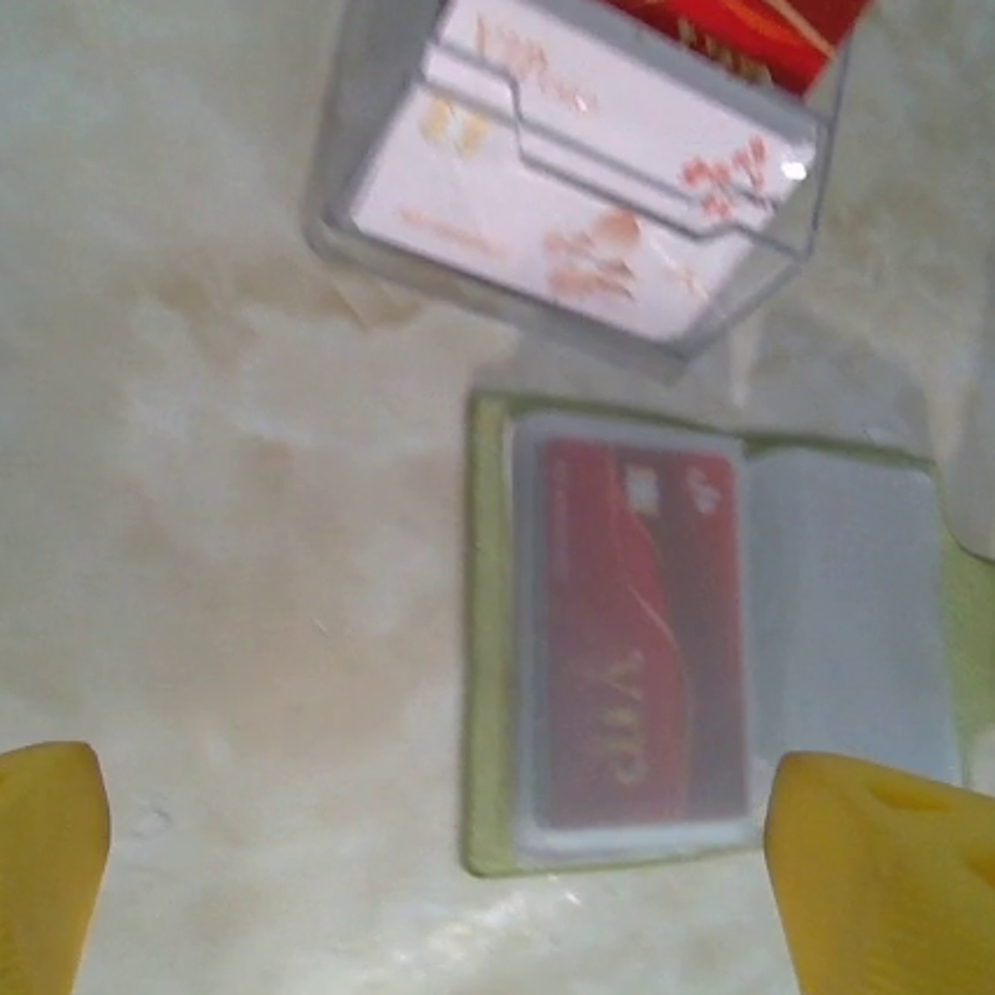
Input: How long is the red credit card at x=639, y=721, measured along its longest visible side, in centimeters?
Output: 8.5
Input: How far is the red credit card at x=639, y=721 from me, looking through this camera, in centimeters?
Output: 20.5
